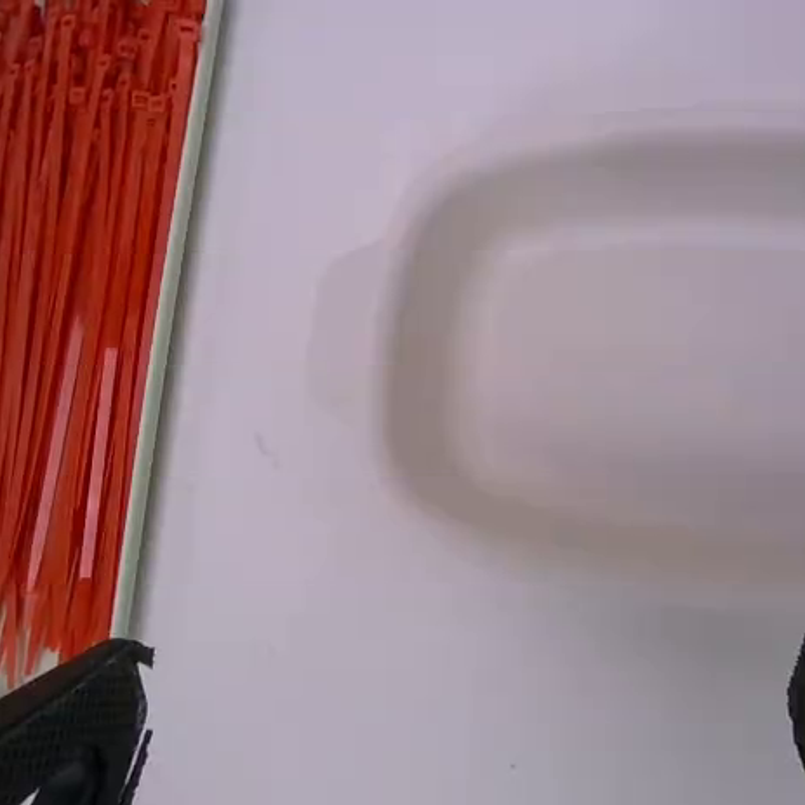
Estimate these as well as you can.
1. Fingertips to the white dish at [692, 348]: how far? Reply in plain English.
Straight-line range from the fingertips to the white dish at [692, 348]: 17.1 cm.
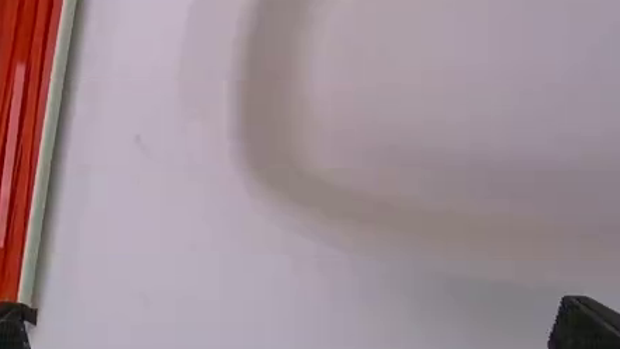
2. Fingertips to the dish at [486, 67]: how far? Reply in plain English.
Straight-line range from the fingertips to the dish at [486, 67]: 17.2 cm.
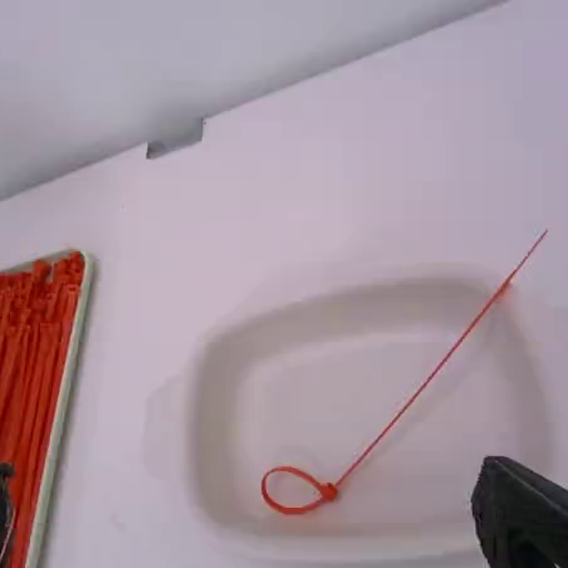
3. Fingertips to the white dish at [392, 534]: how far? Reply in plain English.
Straight-line range from the fingertips to the white dish at [392, 534]: 16.5 cm.
